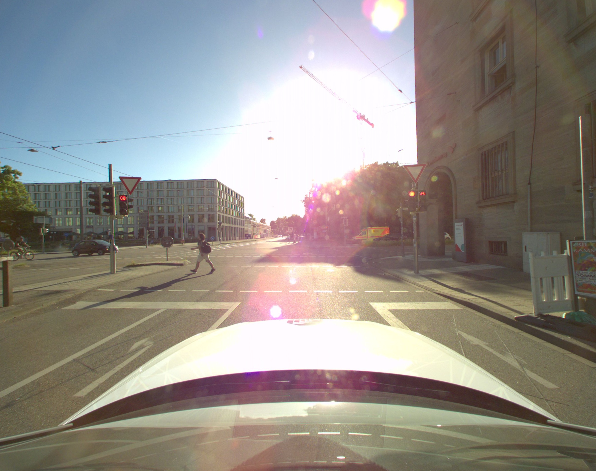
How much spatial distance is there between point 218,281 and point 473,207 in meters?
11.0

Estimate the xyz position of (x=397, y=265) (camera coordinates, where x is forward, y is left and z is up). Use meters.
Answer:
(10.96, -4.68, -1.49)

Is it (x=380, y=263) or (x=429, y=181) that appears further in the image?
(x=429, y=181)

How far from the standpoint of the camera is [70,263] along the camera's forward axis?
14340 millimetres

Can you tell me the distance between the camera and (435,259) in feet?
38.4

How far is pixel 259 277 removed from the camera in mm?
8415

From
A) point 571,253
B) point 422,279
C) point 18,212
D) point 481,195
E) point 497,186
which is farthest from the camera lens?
point 18,212

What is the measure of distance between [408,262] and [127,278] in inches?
476

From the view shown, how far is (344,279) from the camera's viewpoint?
786 centimetres

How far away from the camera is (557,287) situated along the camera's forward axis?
3674mm

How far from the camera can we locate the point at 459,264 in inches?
372

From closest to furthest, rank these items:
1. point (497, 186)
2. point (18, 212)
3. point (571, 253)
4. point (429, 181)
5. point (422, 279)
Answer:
point (571, 253) → point (422, 279) → point (497, 186) → point (429, 181) → point (18, 212)

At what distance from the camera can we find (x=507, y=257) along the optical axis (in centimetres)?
820

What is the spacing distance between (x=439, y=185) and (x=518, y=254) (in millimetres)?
6618

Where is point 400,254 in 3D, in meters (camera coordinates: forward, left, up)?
(16.28, -7.19, -1.49)

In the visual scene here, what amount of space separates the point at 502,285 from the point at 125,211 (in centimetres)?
1297

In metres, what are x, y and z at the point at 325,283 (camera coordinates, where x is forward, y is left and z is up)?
(7.29, -0.75, -1.58)

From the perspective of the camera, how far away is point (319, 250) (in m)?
20.9

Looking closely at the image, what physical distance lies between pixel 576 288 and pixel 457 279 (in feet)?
11.5

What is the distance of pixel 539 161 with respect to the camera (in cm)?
698

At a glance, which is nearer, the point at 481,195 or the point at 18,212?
the point at 481,195

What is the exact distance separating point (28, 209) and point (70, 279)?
46843mm

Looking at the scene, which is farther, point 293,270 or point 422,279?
point 293,270
